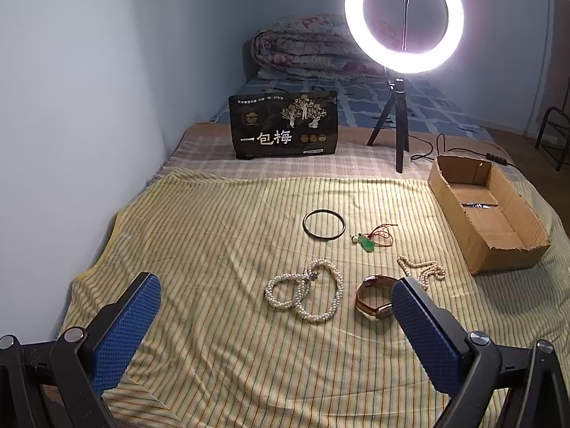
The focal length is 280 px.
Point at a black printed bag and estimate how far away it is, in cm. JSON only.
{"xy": [284, 125], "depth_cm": 59.6}
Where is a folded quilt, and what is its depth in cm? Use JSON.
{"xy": [300, 48], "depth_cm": 115.9}
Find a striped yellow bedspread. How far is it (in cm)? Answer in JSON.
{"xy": [205, 364], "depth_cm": 27.3}
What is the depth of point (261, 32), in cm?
111.5
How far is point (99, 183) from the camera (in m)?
0.420
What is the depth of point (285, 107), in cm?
57.8
